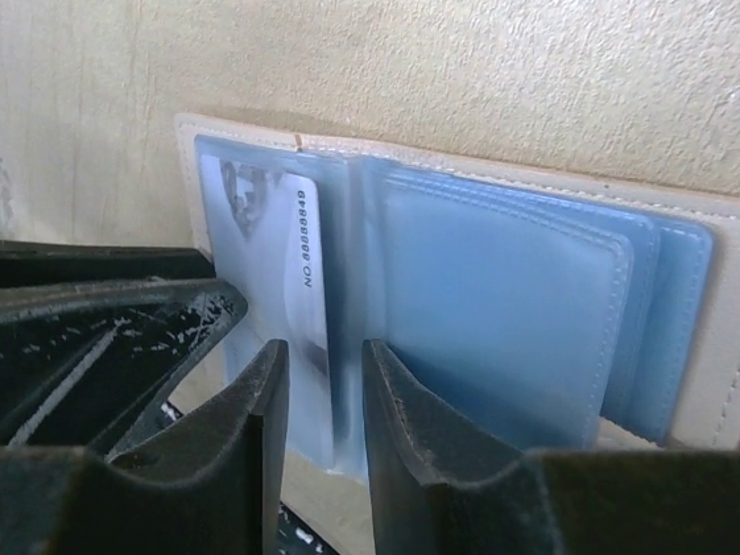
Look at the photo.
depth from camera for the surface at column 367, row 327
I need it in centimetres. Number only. 15.0
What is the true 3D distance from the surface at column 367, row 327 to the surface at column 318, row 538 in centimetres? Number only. 10.2
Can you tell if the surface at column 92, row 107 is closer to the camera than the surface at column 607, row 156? No.
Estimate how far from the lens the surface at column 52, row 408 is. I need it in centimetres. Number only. 13.6
